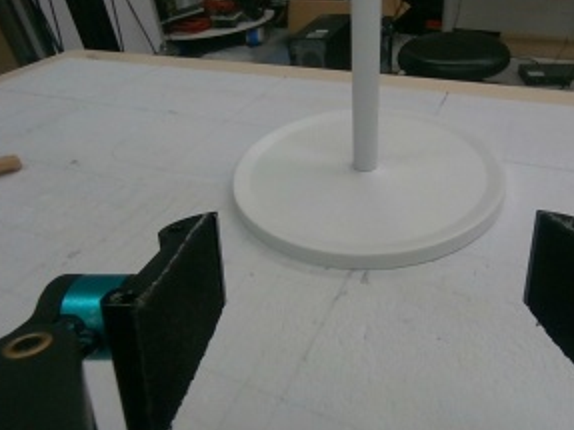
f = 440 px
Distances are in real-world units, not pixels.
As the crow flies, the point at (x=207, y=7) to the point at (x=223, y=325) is three thousand one hundred thirteen millimetres.
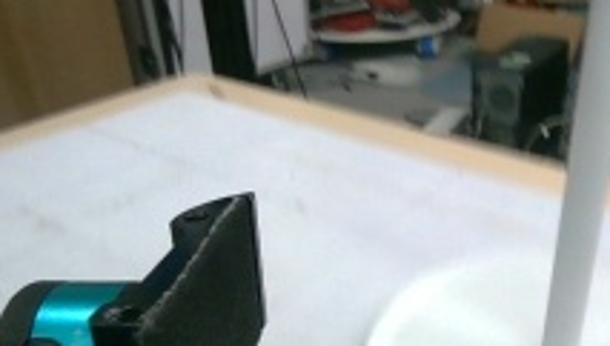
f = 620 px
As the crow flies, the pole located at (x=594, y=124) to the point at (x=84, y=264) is three hundred fifty-nine millimetres.
